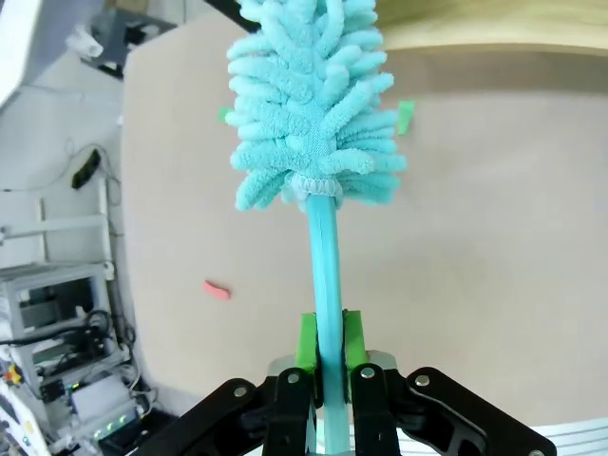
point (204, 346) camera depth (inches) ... 20
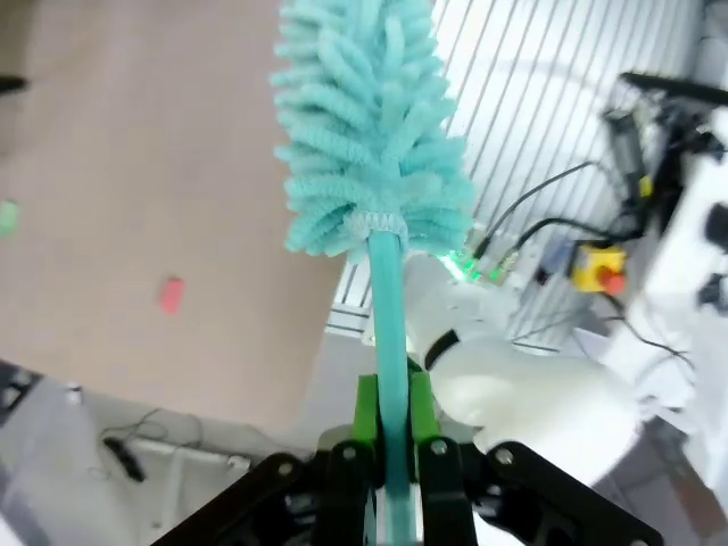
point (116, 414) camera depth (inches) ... 64
